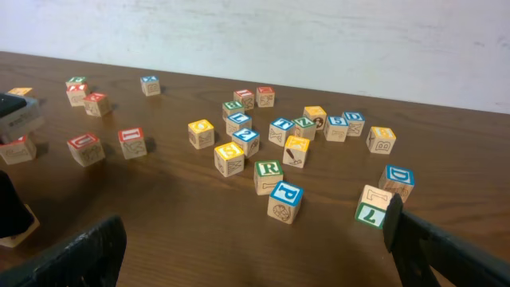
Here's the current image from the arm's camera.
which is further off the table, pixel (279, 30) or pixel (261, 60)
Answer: Pixel (279, 30)
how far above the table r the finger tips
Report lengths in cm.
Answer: Roughly 15.3 centimeters
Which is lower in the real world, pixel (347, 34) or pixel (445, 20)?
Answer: Pixel (347, 34)
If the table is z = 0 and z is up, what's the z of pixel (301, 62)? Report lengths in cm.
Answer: Roughly 5.8 centimeters
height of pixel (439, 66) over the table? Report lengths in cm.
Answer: Roughly 8.3 centimeters
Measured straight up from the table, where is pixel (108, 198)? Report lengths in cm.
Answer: Roughly 0.0 centimeters
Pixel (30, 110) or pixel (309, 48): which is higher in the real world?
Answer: Pixel (30, 110)
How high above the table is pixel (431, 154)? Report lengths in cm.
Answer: Roughly 0.0 centimeters
